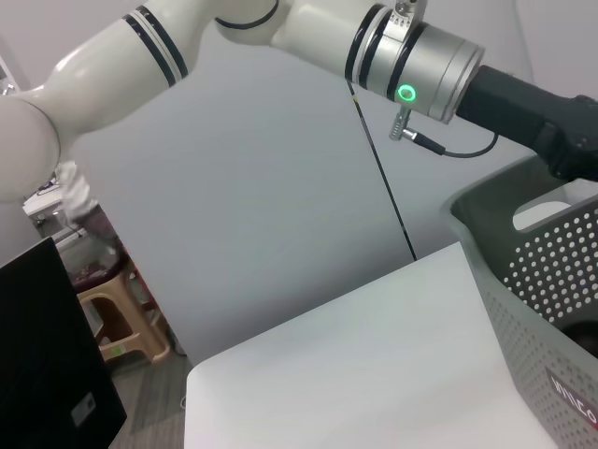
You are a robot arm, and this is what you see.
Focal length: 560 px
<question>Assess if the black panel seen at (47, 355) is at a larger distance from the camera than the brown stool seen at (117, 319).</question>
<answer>No</answer>
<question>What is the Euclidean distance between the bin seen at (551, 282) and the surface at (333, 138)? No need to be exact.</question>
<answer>Straight line: 37 cm.</answer>
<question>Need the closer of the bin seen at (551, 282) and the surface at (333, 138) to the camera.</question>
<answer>That would be the bin seen at (551, 282).</answer>
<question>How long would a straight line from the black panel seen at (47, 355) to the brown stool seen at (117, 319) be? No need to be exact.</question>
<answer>Approximately 177 cm.</answer>
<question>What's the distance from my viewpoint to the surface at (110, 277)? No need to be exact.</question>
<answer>233 cm, roughly.</answer>
